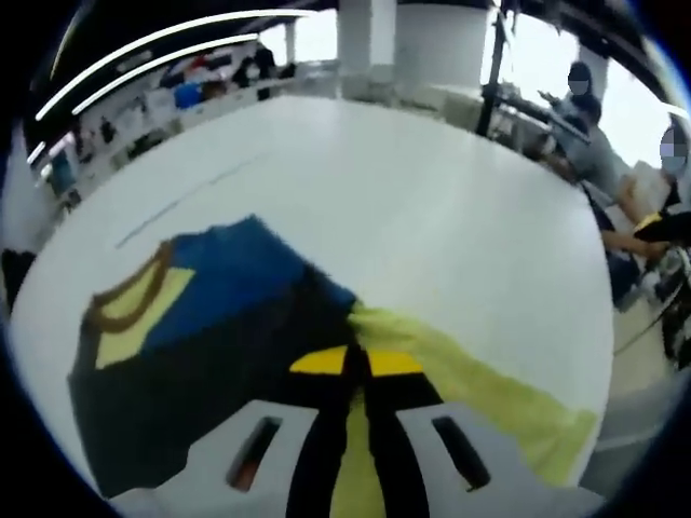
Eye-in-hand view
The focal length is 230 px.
Camera-to-surface at (541, 230) range? 22.4 cm or so.
Is it the case that the surface at (268, 278) is closer to the camera than the surface at (492, 411)? Nope.
Let me know the depth of the surface at (507, 255). It's about 19.5 cm away.
Depth check: is the garment at pixel (204, 324) in front of the surface at (246, 142) from the camera's point of view? Yep.
How far away from the viewer does the surface at (358, 212) sit? Depth: 23.4 cm.
Estimate depth: the surface at (436, 404). Around 6.0 cm.
Find the distance between the garment at pixel (204, 324) and the surface at (436, 404). The distance is about 15.8 cm.
